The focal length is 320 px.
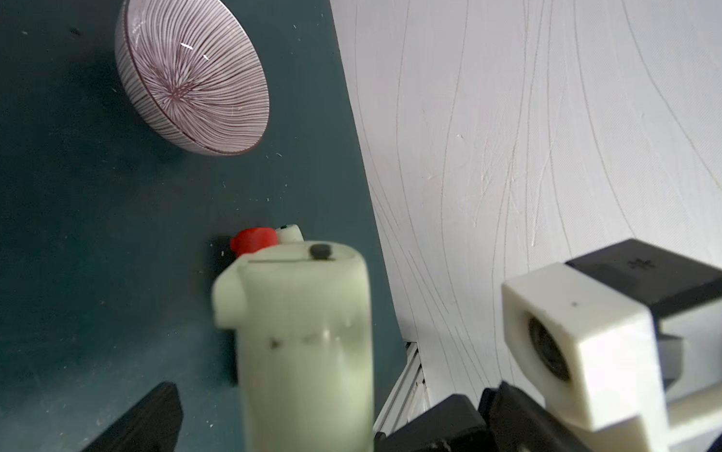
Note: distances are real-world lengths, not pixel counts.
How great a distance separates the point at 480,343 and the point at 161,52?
601 mm

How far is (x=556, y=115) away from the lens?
1.616ft

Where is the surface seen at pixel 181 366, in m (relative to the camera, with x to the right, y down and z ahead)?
(-0.126, 0.092, 0.220)

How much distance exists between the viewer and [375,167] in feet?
2.039

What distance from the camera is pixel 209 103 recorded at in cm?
25.3

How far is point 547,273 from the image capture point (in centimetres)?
10.3

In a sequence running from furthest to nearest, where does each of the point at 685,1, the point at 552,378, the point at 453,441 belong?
the point at 685,1
the point at 453,441
the point at 552,378

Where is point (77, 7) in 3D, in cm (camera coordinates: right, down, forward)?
(-18.2, -13.1, 19.1)

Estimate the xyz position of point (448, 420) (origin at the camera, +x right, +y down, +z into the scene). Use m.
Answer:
(0.037, 0.078, 0.144)

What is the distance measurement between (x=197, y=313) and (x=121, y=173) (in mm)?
107

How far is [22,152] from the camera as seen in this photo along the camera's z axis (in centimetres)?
15.8

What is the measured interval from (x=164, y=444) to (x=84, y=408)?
0.135 m

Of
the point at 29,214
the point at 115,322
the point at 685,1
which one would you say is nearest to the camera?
the point at 29,214

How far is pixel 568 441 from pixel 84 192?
24.4 centimetres

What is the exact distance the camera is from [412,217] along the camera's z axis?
0.608 m

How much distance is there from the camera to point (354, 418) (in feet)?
0.248

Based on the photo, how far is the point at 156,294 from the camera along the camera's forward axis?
211 mm

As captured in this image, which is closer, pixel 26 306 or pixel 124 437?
pixel 124 437

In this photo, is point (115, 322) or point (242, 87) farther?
point (242, 87)

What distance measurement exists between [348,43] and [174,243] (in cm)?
51.3

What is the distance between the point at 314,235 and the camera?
0.391 metres

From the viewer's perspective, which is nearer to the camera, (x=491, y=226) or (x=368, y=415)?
(x=368, y=415)

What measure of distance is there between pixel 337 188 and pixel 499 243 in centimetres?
28.6
